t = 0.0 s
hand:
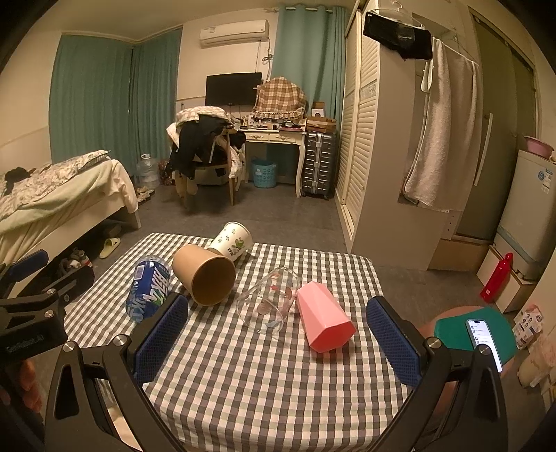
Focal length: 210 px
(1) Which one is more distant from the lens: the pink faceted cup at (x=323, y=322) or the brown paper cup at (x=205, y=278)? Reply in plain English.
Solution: Of the two, the pink faceted cup at (x=323, y=322) and the brown paper cup at (x=205, y=278), the farther is the brown paper cup.
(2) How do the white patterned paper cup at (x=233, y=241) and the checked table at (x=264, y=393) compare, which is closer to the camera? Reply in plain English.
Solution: Weighing the white patterned paper cup at (x=233, y=241) against the checked table at (x=264, y=393) for camera distance, the nearer is the checked table.
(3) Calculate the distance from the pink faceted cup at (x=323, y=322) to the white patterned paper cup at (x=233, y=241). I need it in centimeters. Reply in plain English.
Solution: Measured in 3D, the distance from the pink faceted cup at (x=323, y=322) to the white patterned paper cup at (x=233, y=241) is 23.4 centimetres.
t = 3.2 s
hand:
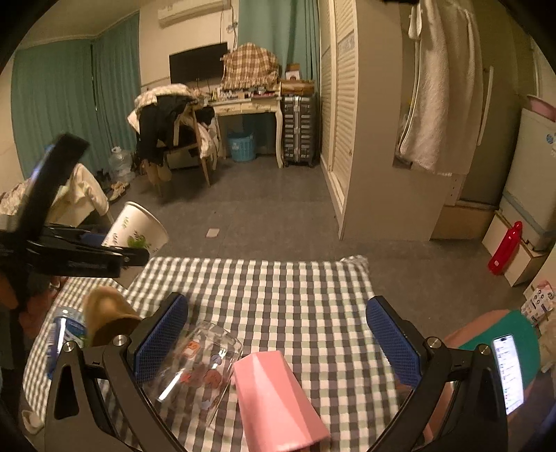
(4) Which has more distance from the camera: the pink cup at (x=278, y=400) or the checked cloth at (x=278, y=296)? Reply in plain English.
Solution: Measured from the camera, the farther of the checked cloth at (x=278, y=296) and the pink cup at (x=278, y=400) is the checked cloth.
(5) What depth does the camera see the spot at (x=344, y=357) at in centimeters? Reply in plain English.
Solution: Relative to the camera, the spot at (x=344, y=357) sits at a depth of 20.0 centimetres.
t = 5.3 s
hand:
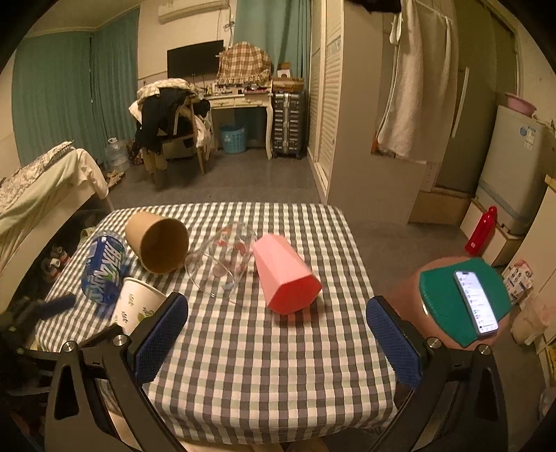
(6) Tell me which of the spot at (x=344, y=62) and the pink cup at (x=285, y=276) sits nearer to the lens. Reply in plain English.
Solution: Depth-wise, of the spot at (x=344, y=62) and the pink cup at (x=285, y=276), the nearer is the pink cup at (x=285, y=276).
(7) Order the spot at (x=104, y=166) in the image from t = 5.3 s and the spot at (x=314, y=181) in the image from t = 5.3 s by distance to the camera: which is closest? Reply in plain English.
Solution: Comparing the spot at (x=104, y=166) in the image from t = 5.3 s with the spot at (x=314, y=181) in the image from t = 5.3 s, the nearer to the camera is the spot at (x=314, y=181) in the image from t = 5.3 s.
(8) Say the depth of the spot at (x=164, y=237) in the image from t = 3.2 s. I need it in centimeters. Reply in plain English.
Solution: From where the picture was taken, the spot at (x=164, y=237) in the image from t = 3.2 s is about 21.8 centimetres away.
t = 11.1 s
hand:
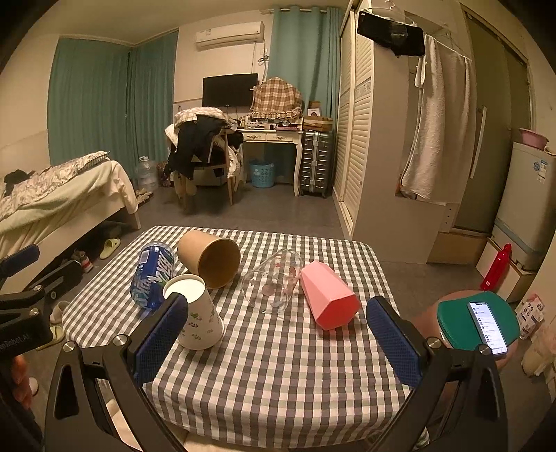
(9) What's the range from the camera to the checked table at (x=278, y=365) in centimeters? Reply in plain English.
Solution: The checked table at (x=278, y=365) lies at roughly 22.3 centimetres from the camera.
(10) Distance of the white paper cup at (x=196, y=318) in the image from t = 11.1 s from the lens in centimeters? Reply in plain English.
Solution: The white paper cup at (x=196, y=318) in the image from t = 11.1 s sits 21.5 centimetres from the camera.
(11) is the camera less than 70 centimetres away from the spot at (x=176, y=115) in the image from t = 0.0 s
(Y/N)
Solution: N
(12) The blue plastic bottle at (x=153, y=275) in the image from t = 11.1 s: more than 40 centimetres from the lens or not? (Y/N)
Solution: N
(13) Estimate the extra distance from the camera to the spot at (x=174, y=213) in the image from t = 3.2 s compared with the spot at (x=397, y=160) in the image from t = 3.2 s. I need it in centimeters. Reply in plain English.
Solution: Behind the spot at (x=397, y=160) in the image from t = 3.2 s, at a greater camera distance, sits the spot at (x=174, y=213) in the image from t = 3.2 s, by 60.4 centimetres.
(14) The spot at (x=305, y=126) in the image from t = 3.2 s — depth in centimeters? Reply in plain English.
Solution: The depth of the spot at (x=305, y=126) in the image from t = 3.2 s is 180.4 centimetres.
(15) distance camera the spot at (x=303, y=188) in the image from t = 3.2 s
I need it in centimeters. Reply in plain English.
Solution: Measured from the camera, the spot at (x=303, y=188) in the image from t = 3.2 s is 166.3 centimetres away.
